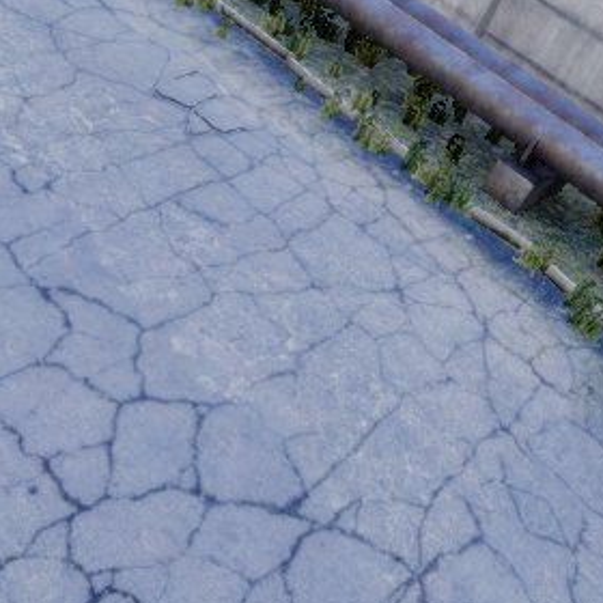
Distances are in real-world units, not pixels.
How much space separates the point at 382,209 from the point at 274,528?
4.01m

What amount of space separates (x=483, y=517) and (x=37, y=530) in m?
3.00

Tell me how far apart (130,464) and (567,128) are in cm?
630

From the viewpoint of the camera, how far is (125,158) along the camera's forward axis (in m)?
6.73

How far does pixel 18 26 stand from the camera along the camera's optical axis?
25.3ft

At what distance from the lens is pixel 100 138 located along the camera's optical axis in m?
6.80

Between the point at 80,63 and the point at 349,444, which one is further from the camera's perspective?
the point at 80,63

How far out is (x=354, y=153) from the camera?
27.5ft

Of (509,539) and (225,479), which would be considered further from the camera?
(509,539)

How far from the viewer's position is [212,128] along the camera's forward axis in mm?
7646

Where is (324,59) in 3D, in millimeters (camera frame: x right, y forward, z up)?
(356, 10116, 3763)

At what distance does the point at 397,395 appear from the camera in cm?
584

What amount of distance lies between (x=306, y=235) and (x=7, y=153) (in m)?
2.86

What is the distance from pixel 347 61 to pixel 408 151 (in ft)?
9.26

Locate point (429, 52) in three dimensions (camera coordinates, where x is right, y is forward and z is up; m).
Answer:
(1.73, 8.69, 3.35)

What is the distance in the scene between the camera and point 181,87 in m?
7.97

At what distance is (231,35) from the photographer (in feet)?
31.3

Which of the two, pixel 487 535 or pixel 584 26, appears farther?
pixel 584 26

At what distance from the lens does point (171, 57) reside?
8.42 metres

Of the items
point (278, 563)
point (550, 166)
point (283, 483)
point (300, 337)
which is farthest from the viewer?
point (550, 166)

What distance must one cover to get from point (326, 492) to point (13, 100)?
4.78 m

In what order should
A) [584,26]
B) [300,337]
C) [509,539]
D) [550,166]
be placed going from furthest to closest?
[584,26], [550,166], [300,337], [509,539]

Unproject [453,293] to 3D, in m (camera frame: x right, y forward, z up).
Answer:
(1.57, 7.07, 0.13)
